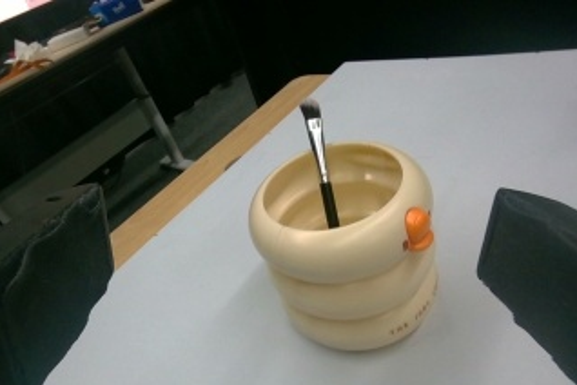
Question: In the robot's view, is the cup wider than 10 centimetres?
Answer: yes

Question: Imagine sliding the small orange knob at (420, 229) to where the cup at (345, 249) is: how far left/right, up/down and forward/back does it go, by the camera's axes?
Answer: left 3.5 centimetres; down 1.0 centimetres; forward 0.2 centimetres

